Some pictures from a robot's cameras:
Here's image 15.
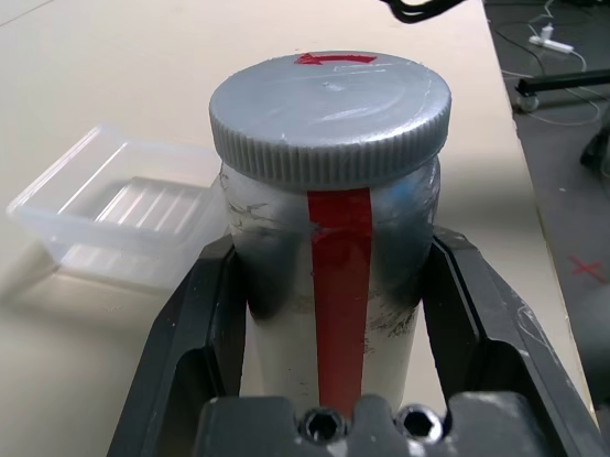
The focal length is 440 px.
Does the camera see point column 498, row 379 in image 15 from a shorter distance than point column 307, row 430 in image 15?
no
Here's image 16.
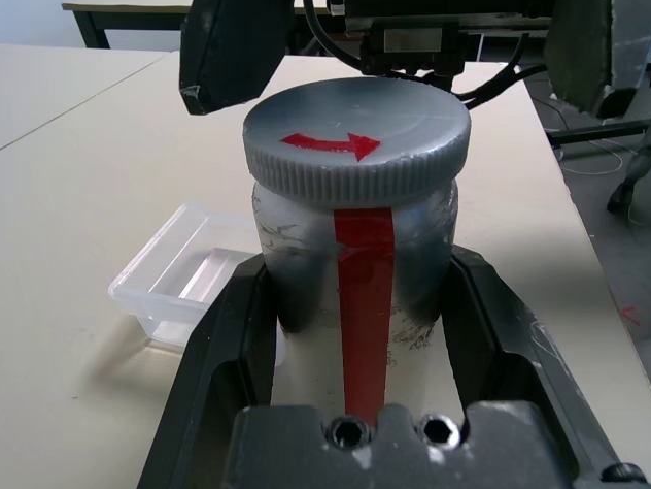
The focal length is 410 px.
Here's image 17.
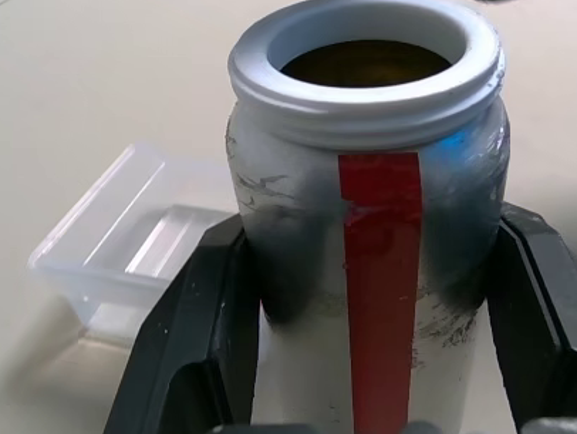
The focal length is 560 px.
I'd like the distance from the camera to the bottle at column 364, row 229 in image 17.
roughly 0.088 m
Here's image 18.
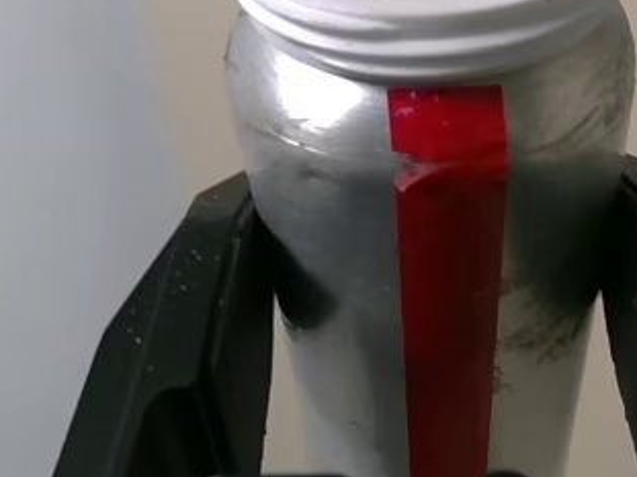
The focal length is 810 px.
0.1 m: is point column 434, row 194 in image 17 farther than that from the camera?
no
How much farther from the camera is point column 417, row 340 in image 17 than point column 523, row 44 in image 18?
0.023 m
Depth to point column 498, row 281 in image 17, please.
roughly 0.104 m
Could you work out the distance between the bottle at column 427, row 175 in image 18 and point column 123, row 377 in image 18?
roughly 0.037 m
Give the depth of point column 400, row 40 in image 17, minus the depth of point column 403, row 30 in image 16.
-0.052 m
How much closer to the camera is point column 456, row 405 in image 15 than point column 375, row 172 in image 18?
0.023 m
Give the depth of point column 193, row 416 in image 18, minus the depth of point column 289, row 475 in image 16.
0.029 m
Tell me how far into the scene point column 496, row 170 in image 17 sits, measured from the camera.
roughly 0.091 m
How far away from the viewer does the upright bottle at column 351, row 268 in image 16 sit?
roughly 0.089 m
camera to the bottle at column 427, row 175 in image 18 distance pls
roughly 0.085 m
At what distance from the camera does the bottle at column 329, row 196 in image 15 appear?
roughly 0.082 m
